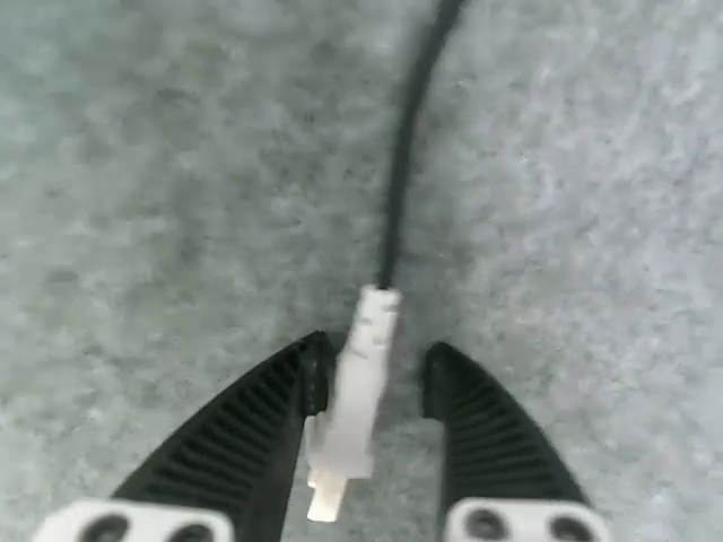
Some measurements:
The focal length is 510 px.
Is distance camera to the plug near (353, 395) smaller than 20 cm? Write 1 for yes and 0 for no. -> 1
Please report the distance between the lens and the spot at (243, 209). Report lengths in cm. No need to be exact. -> Maybe 11 cm.
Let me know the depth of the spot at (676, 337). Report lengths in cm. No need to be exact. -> It's 12 cm away.
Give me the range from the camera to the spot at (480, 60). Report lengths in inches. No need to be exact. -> Close to 4 in.
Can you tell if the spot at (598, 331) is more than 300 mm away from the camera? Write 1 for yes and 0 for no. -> 0
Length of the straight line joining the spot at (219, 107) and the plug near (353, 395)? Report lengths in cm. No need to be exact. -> I get 7 cm.
